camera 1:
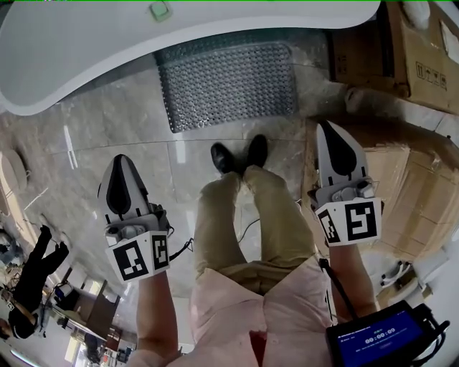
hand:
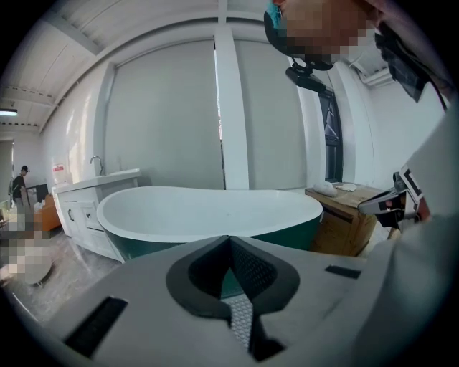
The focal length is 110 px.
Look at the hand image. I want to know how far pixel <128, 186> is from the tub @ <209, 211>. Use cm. 75.1
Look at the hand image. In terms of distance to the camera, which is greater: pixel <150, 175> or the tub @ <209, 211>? pixel <150, 175>
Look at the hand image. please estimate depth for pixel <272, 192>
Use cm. 91.6
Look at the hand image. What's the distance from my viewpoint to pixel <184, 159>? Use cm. 103.3
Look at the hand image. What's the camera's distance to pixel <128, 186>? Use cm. 73.9
